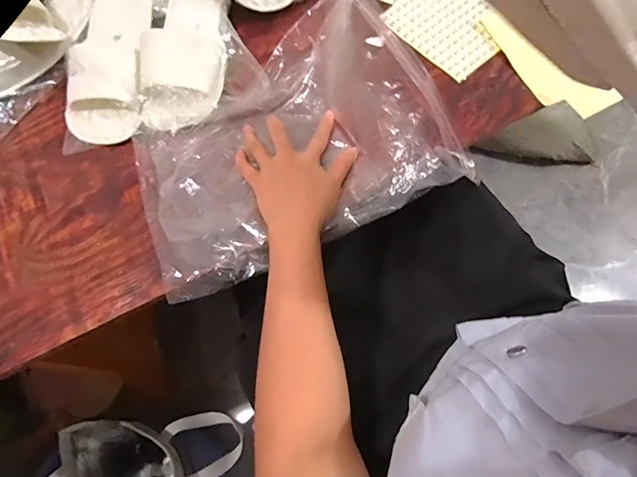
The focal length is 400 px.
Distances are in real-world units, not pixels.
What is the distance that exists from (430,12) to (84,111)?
487mm

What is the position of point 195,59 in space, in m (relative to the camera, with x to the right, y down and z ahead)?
(-0.146, -0.215, 0.500)

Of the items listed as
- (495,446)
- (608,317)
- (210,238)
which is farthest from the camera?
(210,238)

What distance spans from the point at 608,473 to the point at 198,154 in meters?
0.48

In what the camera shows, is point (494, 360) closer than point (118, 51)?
Yes

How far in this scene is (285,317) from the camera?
384 mm

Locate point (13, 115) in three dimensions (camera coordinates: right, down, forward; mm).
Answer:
(-386, -156, 543)

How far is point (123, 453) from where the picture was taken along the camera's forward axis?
904 mm

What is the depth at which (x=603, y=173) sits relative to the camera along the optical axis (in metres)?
1.22

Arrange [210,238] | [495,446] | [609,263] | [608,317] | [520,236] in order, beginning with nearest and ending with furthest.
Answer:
[495,446], [608,317], [210,238], [520,236], [609,263]

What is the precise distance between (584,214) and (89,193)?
1.32 meters

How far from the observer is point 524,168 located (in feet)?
4.08

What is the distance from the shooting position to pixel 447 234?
56.1 centimetres

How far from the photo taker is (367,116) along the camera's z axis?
46.9 cm

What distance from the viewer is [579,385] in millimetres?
236

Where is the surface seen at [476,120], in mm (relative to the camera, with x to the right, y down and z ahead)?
(204, -151, 509)

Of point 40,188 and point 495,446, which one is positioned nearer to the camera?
point 495,446

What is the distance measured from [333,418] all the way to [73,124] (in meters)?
0.47

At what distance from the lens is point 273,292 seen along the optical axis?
1.296 ft

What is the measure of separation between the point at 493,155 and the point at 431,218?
812 mm

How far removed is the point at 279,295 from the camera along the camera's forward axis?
1.295 feet

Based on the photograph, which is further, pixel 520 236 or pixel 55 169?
pixel 520 236

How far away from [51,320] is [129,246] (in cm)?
10.5
